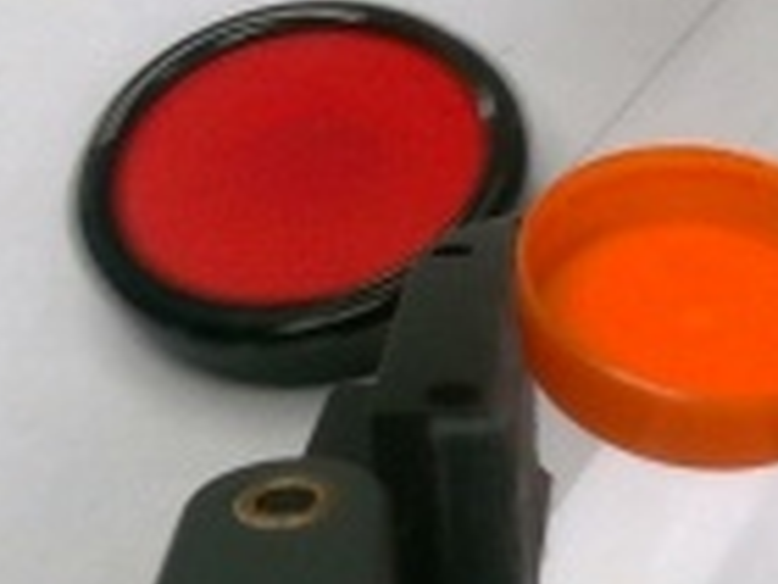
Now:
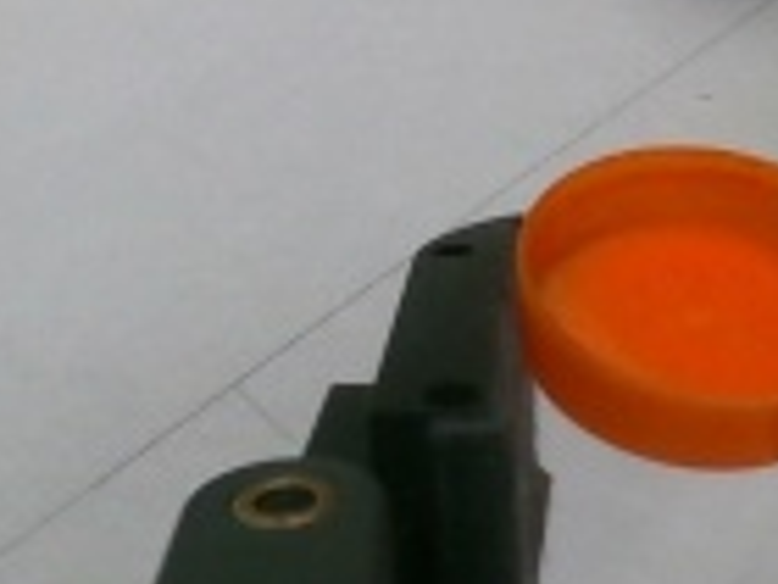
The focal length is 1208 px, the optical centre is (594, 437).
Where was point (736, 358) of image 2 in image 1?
moved
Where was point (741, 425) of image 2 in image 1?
moved
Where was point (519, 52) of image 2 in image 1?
[24, 575]
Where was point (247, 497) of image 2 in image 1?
on the gripper
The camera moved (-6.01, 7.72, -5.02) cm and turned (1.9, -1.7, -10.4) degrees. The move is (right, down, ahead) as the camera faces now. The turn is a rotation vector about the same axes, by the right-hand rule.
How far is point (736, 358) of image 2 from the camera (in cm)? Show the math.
In image 1: it moved, so can't triangulate
Depth ≈ 10.2 cm
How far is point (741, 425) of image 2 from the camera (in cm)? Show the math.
In image 1: it moved, so can't triangulate
Depth ≈ 9.3 cm
